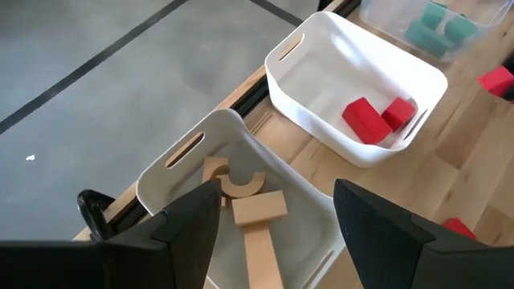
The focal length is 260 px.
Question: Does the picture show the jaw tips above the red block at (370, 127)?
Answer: No.

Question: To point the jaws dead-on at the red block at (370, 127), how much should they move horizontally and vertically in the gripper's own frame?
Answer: Aligning the claw with the red block at (370, 127) in the gripper's own frame takes 0.138m to the right and 0.038m down.

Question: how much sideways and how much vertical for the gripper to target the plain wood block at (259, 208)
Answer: Move the gripper 0.010m to the left and 0.116m down.

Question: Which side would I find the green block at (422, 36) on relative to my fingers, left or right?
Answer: right

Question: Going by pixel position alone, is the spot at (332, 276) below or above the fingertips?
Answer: In the photo, the spot at (332, 276) is below the fingertips.

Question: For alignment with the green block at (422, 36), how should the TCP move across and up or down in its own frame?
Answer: Aligning the claw with the green block at (422, 36) in the tool frame takes 0.253m to the right and 0.082m up.

